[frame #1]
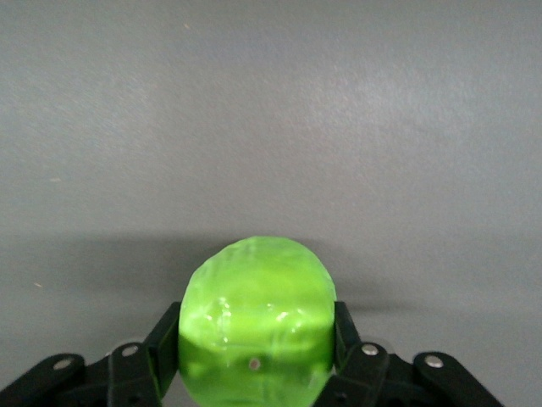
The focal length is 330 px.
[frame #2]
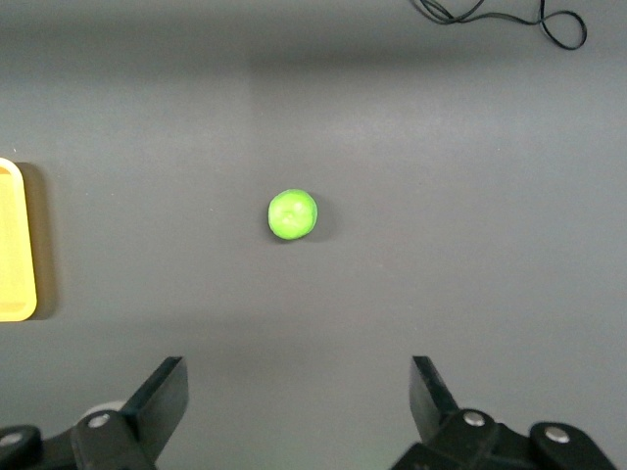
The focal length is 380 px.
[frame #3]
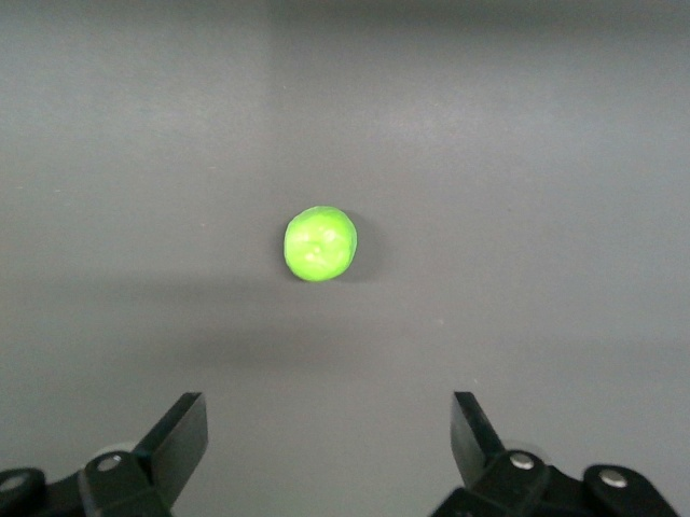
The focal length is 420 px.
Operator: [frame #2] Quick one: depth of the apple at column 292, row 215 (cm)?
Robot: 54.7 cm
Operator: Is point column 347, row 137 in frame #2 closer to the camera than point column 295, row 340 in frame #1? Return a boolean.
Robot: False
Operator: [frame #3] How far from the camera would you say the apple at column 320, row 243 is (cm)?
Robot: 39.0 cm
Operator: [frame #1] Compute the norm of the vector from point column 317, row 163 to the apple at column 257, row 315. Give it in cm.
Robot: 9.3 cm
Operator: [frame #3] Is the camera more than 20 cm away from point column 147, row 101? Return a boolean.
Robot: True
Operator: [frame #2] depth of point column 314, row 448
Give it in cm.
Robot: 65.8 cm
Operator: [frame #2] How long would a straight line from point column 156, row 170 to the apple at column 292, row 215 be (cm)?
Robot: 24.5 cm
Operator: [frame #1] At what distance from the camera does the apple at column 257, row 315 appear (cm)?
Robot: 12.2 cm
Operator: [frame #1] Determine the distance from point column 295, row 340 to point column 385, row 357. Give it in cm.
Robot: 3.2 cm
